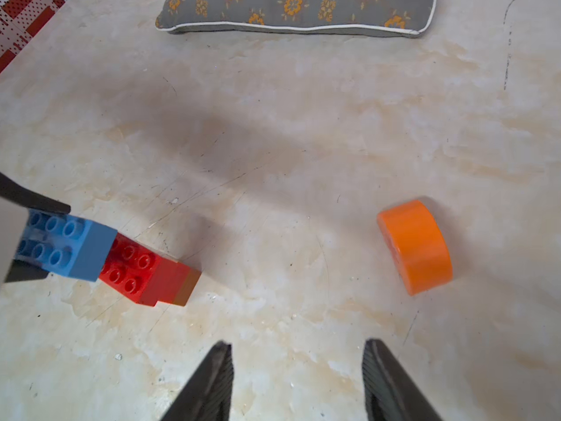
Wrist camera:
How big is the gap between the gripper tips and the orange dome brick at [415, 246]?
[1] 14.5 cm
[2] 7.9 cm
1
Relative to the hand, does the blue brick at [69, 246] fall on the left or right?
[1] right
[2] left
2
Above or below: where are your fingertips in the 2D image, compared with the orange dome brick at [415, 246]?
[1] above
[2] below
2
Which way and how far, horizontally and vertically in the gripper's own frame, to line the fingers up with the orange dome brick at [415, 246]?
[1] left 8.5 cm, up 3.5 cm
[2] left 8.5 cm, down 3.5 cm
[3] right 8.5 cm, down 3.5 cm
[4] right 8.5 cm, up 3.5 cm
3
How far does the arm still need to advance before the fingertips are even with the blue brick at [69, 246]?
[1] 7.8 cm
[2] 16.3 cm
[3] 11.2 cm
1
